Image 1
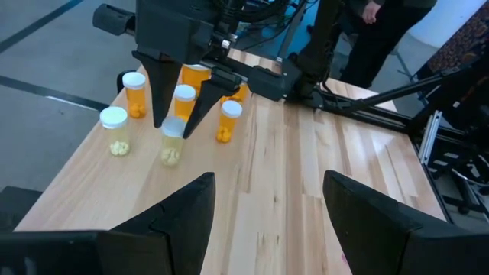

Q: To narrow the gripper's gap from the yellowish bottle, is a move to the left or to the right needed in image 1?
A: Left
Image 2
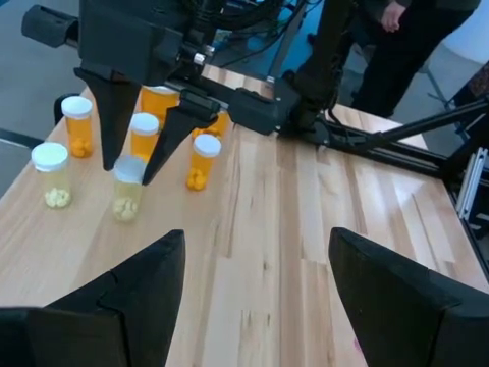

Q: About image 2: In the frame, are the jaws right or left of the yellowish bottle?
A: Right
